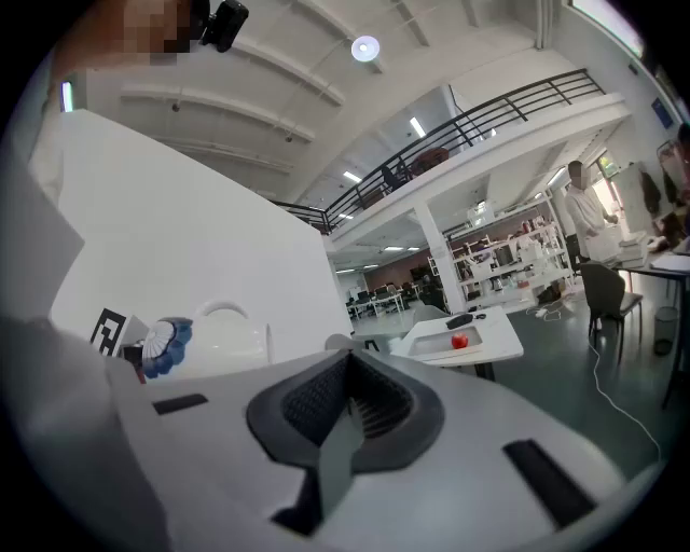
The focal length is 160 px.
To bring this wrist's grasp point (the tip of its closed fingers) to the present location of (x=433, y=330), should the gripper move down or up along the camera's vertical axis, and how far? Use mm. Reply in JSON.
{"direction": "down", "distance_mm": 376}

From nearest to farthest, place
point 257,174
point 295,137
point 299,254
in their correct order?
1. point 299,254
2. point 295,137
3. point 257,174

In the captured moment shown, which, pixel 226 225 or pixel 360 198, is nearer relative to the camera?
pixel 226 225

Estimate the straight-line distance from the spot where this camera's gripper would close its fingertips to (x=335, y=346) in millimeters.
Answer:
1648

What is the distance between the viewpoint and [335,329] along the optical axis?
1.727 metres

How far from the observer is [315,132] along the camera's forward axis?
14.051 ft

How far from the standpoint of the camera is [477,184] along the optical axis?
287.9 cm

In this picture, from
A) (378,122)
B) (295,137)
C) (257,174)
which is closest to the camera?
(378,122)

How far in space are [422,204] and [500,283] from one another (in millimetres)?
2102

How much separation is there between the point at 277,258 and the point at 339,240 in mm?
2808

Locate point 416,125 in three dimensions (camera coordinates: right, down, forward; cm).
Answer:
(206.9, -457.2, 386.5)

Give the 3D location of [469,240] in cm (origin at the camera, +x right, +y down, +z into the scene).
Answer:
(502.1, -129.5, 593.1)

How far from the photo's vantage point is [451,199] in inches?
134.96

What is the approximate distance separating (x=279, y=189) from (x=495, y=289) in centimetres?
777.9

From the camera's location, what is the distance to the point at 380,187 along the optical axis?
3.711m

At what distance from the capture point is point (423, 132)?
4127 millimetres

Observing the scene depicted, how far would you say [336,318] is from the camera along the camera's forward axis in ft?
5.884

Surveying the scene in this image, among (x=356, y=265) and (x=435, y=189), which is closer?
(x=435, y=189)

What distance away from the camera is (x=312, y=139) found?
172.67 inches

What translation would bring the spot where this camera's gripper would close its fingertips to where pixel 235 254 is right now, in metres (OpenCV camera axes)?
(-0.935, -0.190, 1.065)

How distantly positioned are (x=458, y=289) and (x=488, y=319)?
1.988 metres

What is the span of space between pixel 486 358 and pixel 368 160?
7.132m

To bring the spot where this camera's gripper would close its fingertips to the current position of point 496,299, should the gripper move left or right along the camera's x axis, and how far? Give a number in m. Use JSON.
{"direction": "right", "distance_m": 2.476}

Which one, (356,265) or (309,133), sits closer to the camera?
(309,133)

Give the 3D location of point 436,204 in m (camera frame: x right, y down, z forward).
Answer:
(2.096, -1.650, 3.561)

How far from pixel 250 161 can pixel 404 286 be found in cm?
789.8

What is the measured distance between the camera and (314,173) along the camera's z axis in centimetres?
478.0
